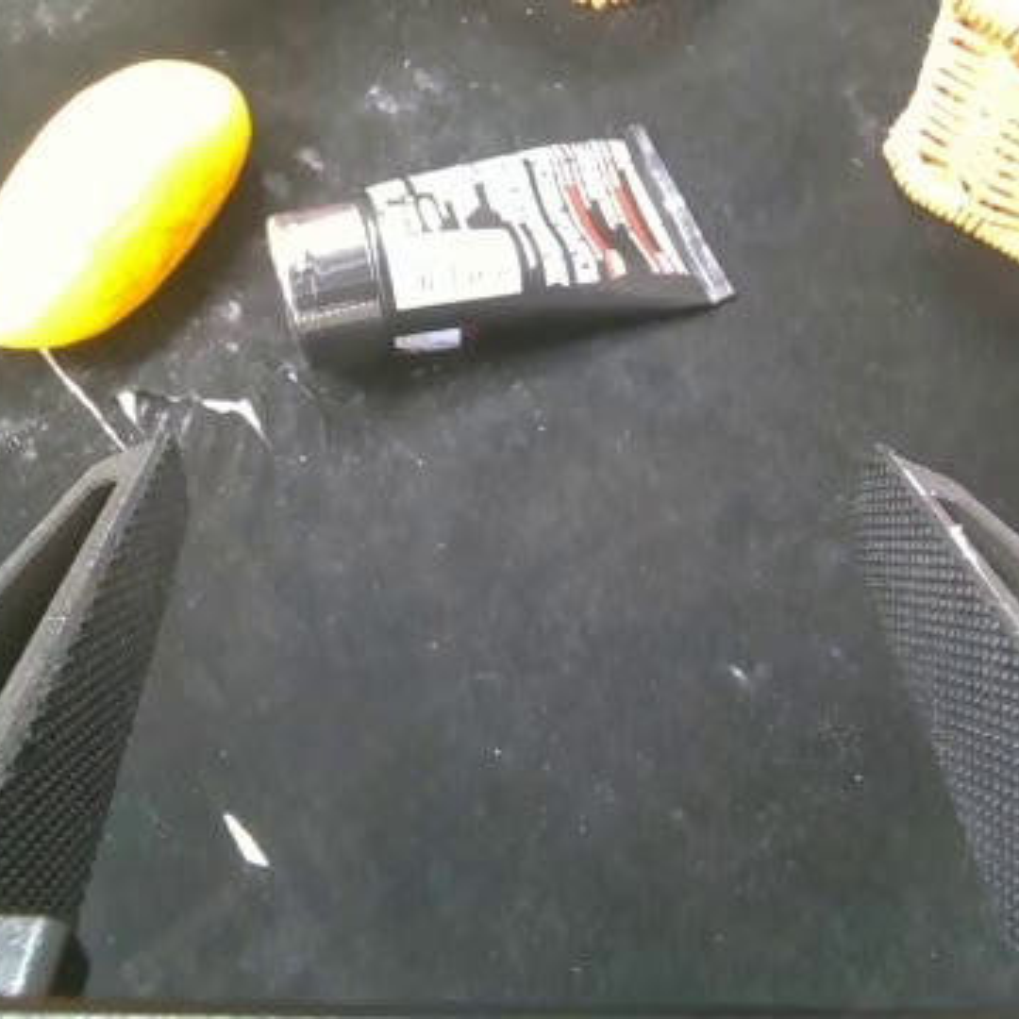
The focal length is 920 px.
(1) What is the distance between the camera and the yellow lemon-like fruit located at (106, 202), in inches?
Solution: Estimated at 11.6 in.
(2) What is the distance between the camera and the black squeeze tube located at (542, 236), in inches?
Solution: Estimated at 10.6 in.
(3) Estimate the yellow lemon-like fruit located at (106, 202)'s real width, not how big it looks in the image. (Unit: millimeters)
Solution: It measures about 61 mm.
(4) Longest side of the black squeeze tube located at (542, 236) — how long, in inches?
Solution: That's around 5.1 in.
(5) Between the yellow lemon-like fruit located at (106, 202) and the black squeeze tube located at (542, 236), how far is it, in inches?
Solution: Roughly 5.5 in.
